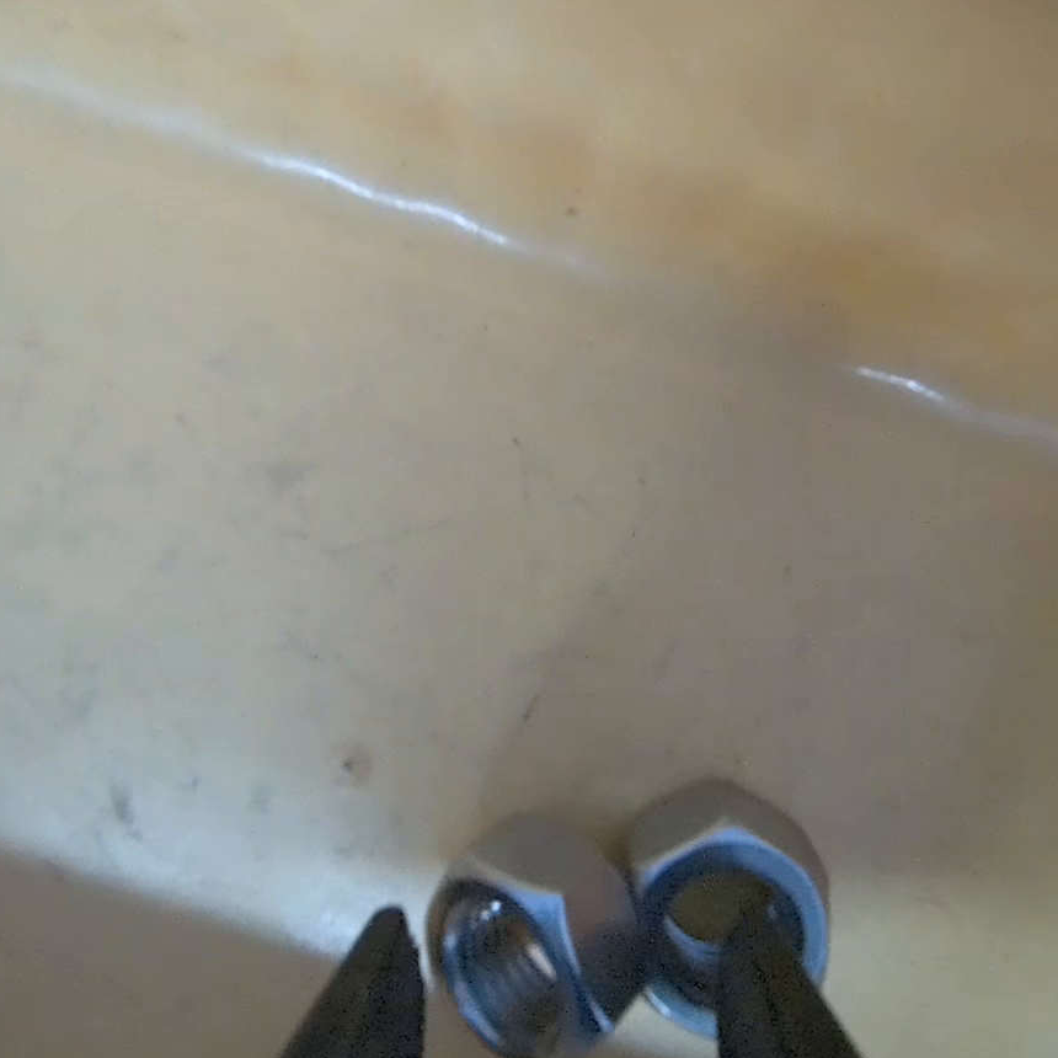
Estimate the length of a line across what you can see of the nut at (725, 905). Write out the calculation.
Physical size ≈ 2.3 cm
Edge pixels: (642, 916), (826, 892)
Apparent size = √((826 − 642)² + (916 − 892)²) = 186 px
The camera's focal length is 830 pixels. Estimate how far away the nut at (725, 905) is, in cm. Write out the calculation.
Depth = focal length × physical size / apparent size = 830 × 2.3 / 186 = 10.3 cm
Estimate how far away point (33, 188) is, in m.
0.099
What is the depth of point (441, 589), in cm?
10.3
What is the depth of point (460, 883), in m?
0.101
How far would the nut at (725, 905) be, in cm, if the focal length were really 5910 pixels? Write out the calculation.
Depth = focal length × physical size / apparent size = 5910 × 2.3 / 186 = 73.1 cm
